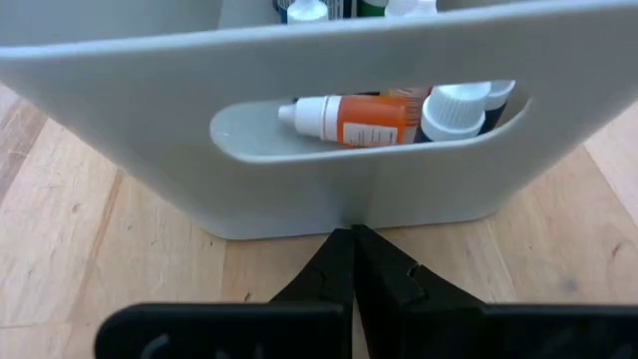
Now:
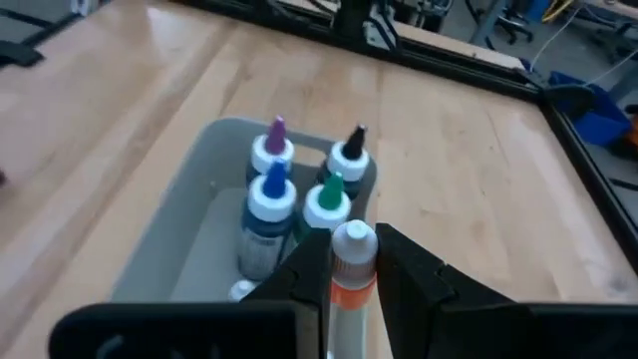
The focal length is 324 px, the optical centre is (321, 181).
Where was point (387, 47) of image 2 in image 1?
out of view
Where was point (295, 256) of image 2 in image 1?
on the gripper
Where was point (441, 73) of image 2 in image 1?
out of view
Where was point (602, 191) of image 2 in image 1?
out of view
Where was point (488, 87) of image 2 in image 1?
out of view
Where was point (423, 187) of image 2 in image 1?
out of view
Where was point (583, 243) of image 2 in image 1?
out of view
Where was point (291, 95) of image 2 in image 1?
out of view
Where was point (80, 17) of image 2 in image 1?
out of view
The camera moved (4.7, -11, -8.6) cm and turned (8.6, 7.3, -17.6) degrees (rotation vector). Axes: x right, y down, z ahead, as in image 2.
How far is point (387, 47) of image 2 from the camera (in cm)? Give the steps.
Same point in image 1: out of view, so can't triangulate
Depth ≈ 53.7 cm
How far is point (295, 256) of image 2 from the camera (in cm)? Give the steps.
Same point in image 1: it moves with the camera, so can't triangulate
Depth ≈ 8.0 cm
